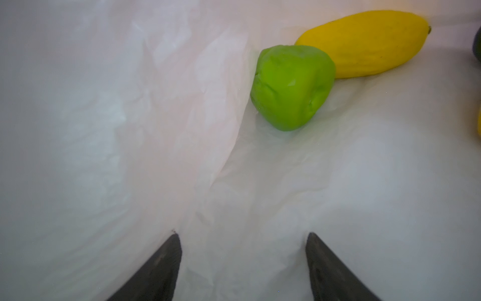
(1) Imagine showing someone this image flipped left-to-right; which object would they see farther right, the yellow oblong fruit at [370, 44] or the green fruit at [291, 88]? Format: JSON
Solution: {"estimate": "the green fruit"}
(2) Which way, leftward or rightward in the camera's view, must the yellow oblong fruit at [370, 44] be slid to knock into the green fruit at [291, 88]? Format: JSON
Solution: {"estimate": "leftward"}
